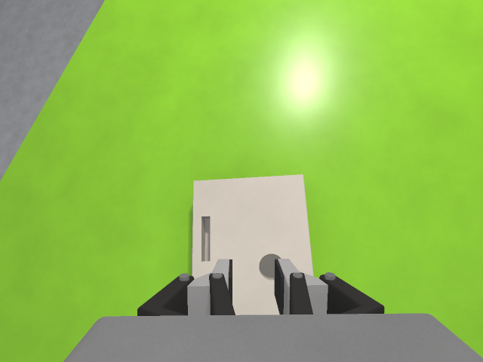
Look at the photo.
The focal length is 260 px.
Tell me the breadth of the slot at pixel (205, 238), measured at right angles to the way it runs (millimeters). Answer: 7 millimeters
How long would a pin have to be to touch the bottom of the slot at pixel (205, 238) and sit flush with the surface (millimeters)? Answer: 12 millimeters
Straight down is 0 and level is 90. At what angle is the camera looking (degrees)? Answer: 16°
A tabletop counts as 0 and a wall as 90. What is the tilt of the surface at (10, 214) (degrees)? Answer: 0°
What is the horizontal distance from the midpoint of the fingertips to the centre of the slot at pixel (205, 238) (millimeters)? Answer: 46 millimeters
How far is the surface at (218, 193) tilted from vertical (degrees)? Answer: 90°
